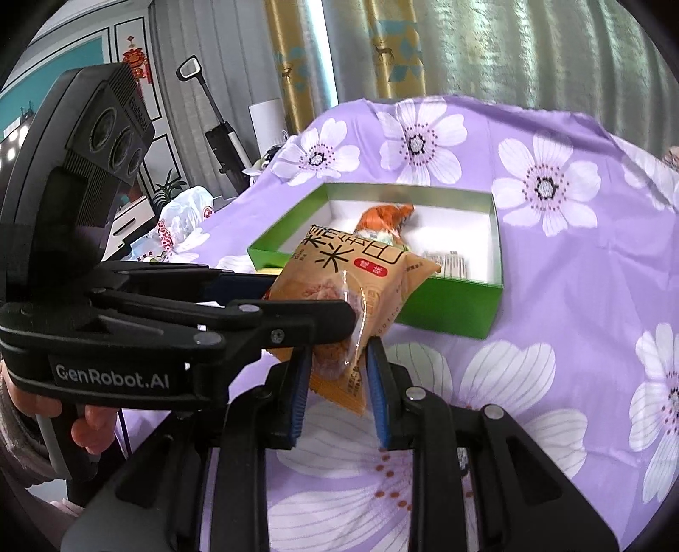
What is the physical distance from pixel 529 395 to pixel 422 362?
0.352 feet

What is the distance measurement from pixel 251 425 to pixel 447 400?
17.4 cm

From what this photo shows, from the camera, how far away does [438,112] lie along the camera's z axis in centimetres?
46.0

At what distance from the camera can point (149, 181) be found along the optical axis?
68.89 inches

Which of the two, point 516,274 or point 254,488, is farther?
point 516,274

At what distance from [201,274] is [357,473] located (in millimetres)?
169

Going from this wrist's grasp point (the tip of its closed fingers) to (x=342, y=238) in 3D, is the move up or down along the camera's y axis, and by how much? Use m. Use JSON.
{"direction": "up", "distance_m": 0.057}

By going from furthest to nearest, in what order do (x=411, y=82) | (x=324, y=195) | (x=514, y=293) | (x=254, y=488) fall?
(x=411, y=82)
(x=324, y=195)
(x=514, y=293)
(x=254, y=488)

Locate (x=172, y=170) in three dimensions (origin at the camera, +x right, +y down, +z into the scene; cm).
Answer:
(-157.4, -100.2, 191.0)

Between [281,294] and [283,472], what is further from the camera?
[283,472]

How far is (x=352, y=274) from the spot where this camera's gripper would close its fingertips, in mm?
39

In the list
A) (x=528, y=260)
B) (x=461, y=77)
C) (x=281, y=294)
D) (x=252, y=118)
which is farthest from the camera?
(x=252, y=118)

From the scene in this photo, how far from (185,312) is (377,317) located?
3.06 inches

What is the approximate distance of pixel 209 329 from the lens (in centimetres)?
6.8

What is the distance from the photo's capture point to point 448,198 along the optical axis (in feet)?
1.11

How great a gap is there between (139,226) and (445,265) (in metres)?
2.23

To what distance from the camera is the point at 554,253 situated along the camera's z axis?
0.28 metres

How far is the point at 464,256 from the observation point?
1.049ft

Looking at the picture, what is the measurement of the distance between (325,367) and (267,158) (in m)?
0.87

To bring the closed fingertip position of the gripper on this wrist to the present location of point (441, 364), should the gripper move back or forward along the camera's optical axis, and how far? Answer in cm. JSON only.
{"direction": "forward", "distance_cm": 8.2}

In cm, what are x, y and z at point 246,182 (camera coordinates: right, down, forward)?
(-55.1, -55.6, 138.4)

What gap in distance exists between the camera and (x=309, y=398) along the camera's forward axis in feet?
0.68

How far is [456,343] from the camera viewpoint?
225 millimetres

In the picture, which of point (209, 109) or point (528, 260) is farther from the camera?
point (209, 109)

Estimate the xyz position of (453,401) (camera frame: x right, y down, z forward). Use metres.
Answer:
(0.091, 0.101, 0.180)

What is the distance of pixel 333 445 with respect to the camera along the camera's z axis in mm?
169

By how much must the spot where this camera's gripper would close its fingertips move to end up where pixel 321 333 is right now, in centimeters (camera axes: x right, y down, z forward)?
(-0.9, -1.4, -2.7)
